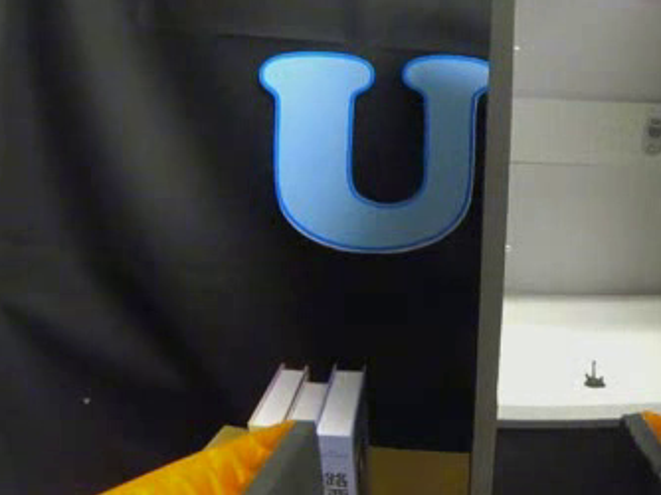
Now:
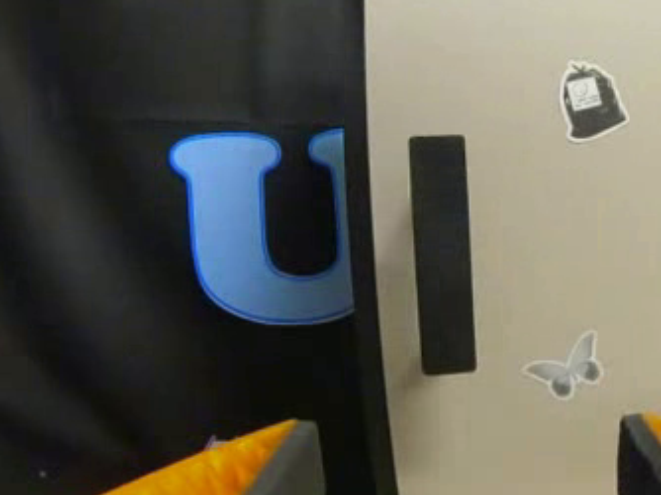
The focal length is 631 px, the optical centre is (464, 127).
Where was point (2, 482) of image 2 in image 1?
[47, 407]
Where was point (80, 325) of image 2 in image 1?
[150, 244]
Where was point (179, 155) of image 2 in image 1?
[269, 72]
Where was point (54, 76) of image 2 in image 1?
out of view
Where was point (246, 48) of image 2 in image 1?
out of view
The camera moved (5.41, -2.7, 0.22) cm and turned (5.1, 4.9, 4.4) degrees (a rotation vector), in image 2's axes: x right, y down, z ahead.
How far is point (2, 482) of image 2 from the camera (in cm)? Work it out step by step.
In image 1: (47, 407)
Lens distortion: too large to triangulate
Depth ≈ 66.6 cm
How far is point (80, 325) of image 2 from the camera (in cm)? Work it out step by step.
In image 1: (150, 244)
Lens distortion: too large to triangulate
Depth ≈ 74.4 cm
